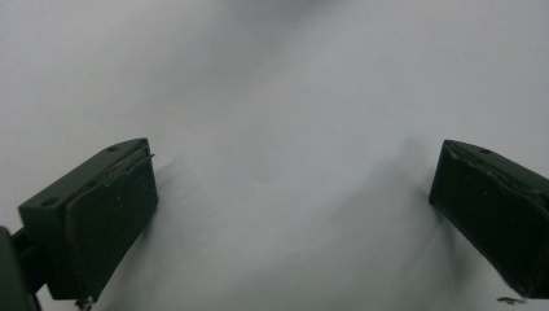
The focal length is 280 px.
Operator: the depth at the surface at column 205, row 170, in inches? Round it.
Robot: 4 inches
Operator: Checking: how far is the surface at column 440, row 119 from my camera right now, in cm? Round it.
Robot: 11 centimetres
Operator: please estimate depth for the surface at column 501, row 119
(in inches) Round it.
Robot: 4 inches
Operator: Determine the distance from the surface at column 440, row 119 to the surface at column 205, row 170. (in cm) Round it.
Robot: 9 centimetres
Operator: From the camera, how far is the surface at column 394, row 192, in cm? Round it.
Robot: 10 centimetres
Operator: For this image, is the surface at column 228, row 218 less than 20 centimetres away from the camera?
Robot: Yes
